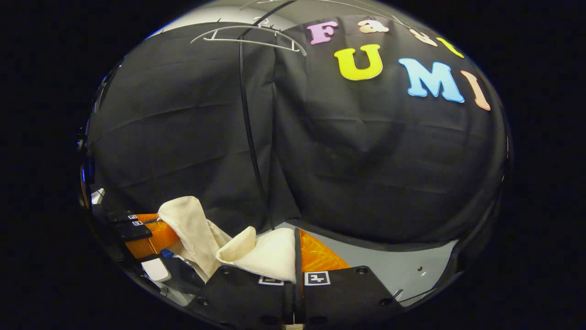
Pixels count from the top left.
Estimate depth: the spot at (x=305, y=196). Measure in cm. 95.3 cm
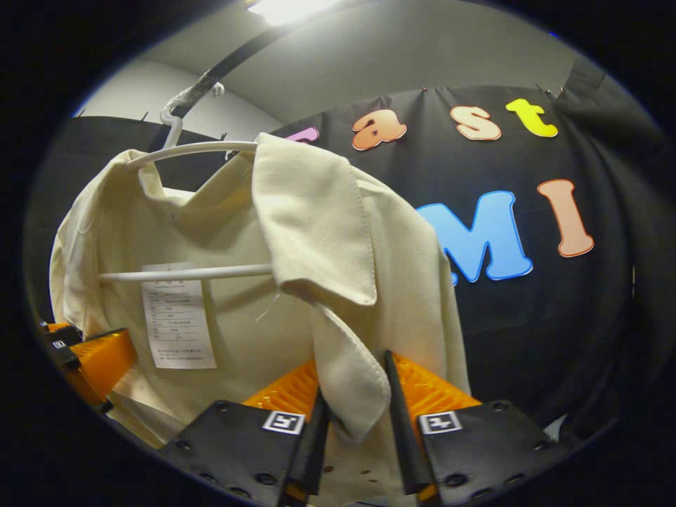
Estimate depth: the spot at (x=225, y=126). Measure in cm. 164.5 cm
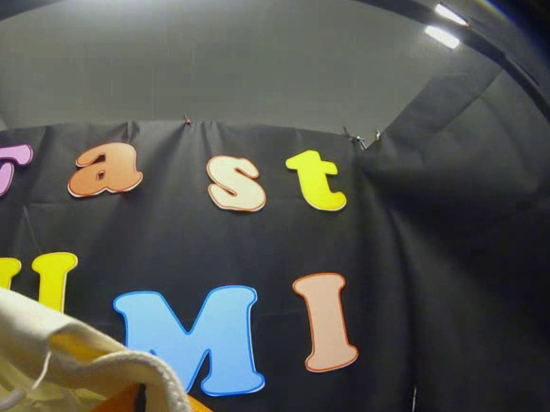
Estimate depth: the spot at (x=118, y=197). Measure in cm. 75.9 cm
